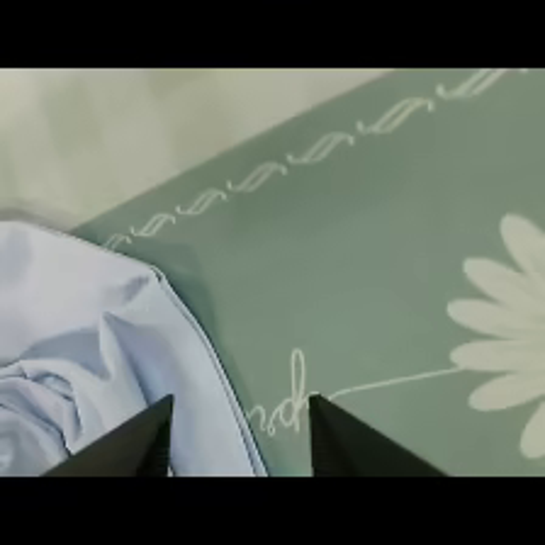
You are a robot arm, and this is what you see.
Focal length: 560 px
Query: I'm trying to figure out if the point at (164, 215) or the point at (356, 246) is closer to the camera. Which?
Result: point at (356, 246)
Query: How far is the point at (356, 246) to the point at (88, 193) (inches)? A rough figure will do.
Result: 7
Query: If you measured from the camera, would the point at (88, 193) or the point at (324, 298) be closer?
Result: point at (324, 298)
